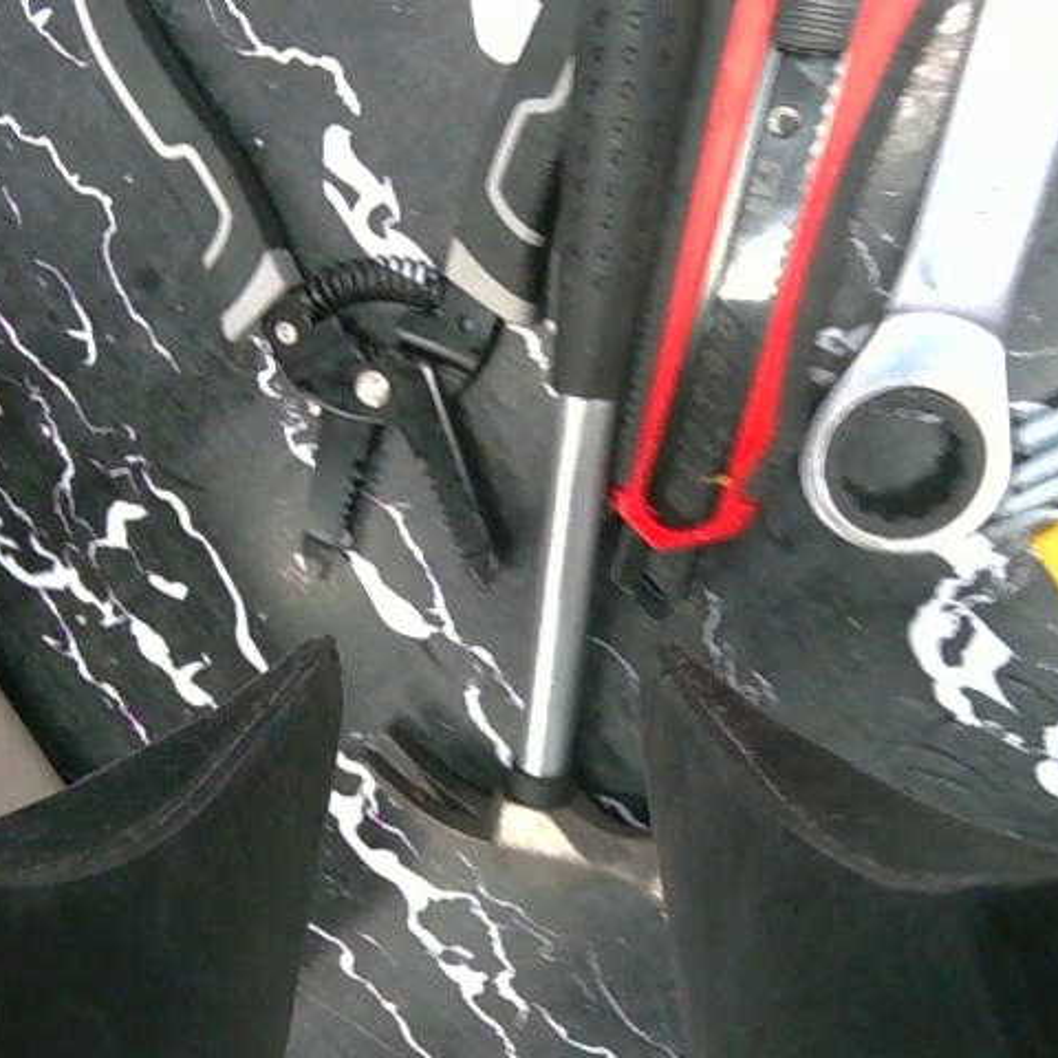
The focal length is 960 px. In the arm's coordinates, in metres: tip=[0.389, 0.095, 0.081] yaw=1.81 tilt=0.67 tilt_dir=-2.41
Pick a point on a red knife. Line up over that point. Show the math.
Red knife: pixel (732, 331)
Spot straight below the gripper: (575, 564)
Gap right in the picture ≈ 0.028 m
Gap up in the picture ≈ 0.048 m
Picture right, in the arm's axes = (cos(yaw), sin(yaw)) = (cos(1.81), sin(1.81)) = (-0.237, 0.972)
Picture up, in the arm's axes = (-sin(yaw), cos(yaw)) = (-0.972, -0.237)
Move = gap right * picture right + gap up * picture up = 0.028 * (-0.237, 0.972) + 0.048 * (-0.972, -0.237) = (-0.053, 0.016) m
New position = tip + move = (0.389, 0.095) + (-0.053, 0.016) = (0.336, 0.111) m
Length of the move = sqrt((-0.053)^2 + 0.016^2) = 0.055 m
Already lined up (within 0.02 m)? 0.055 >= 0.02, so no
